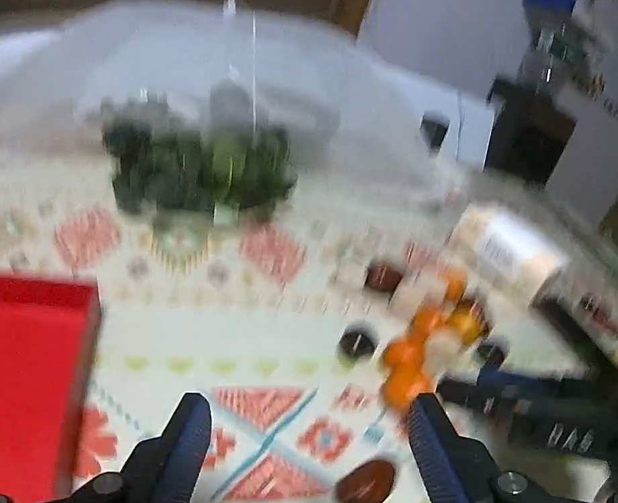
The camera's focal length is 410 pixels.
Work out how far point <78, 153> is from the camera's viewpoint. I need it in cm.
It's about 45.3 centimeters away.

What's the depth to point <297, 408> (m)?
It's 0.260 meters away.

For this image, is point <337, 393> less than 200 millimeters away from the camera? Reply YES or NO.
NO

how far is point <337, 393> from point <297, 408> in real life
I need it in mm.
It's about 34 millimeters.

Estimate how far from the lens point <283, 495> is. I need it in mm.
It's about 206 millimeters away.

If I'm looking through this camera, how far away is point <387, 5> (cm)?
Close to 131.9 centimeters.

